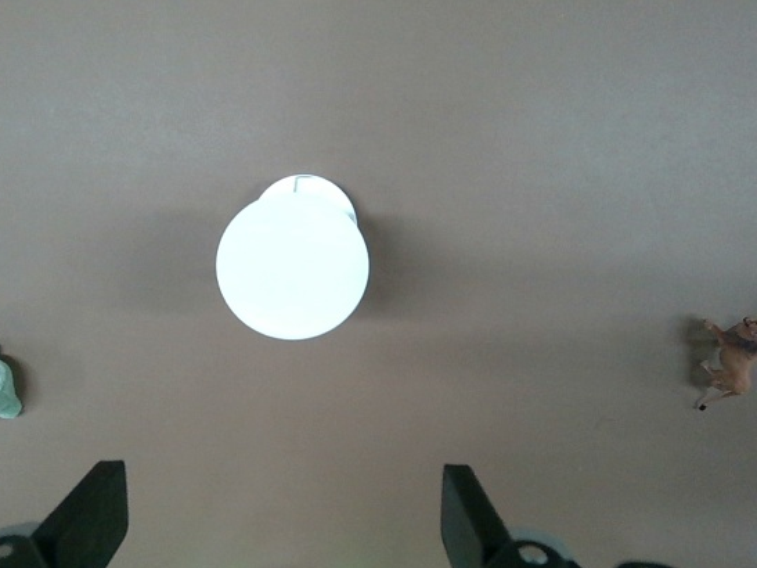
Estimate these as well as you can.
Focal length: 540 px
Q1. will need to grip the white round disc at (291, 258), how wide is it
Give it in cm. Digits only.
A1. 11.5

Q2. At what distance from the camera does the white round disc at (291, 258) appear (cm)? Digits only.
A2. 40.8

